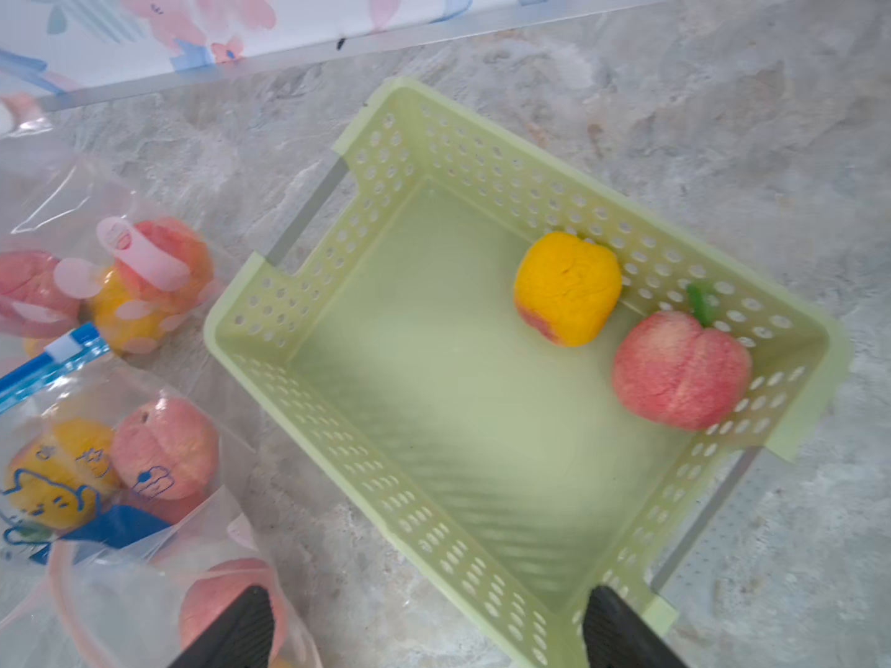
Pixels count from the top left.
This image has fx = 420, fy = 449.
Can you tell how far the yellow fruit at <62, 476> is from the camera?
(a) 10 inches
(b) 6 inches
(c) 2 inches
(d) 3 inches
(a) 10 inches
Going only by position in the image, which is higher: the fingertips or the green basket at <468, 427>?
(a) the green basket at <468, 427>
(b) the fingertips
(a) the green basket at <468, 427>
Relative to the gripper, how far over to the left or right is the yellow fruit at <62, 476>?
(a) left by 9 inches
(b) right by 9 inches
(a) left by 9 inches
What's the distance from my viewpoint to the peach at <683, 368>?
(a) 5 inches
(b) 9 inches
(b) 9 inches
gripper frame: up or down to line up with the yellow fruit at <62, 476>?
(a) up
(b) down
(b) down
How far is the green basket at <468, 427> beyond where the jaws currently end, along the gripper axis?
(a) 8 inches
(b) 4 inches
(a) 8 inches
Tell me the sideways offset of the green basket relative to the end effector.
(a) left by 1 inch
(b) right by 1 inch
(b) right by 1 inch
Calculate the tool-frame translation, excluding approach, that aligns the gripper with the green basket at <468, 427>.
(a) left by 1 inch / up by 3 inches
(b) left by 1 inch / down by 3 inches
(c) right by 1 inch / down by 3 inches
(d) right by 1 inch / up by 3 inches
(c) right by 1 inch / down by 3 inches
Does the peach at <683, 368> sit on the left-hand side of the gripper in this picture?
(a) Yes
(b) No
(b) No
